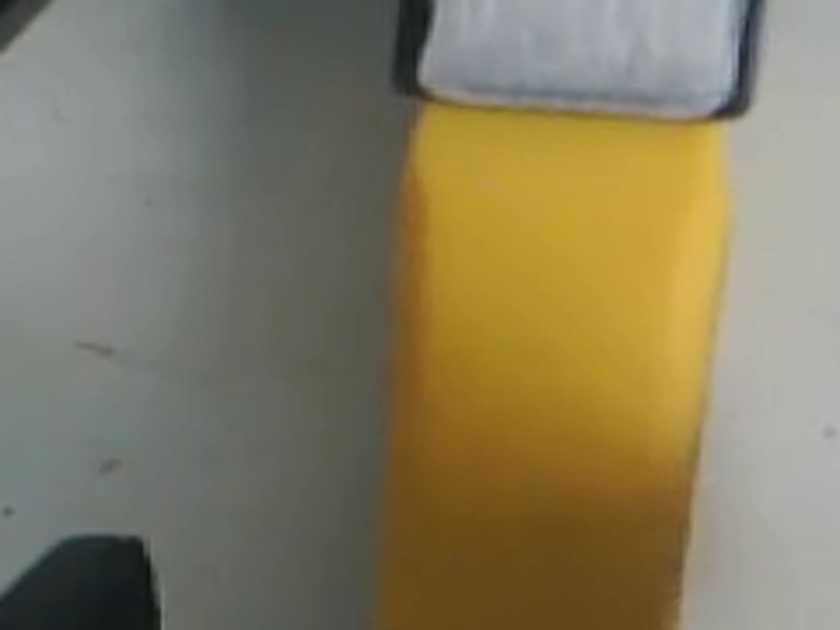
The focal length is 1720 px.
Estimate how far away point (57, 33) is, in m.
0.148
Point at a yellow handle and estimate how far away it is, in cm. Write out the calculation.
Location: (533, 565)
Endpoints: (379, 586), (682, 612)
Apparent size = sqrt((682 - 379)**2 + (612 - 586)**2) = 304 px
Physical size ~ 2.2 cm
Depth = focal length * physical size / apparent size = 1720 * 2.2 / 304 = 12.4 cm
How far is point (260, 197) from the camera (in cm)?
14.8
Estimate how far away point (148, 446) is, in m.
0.152
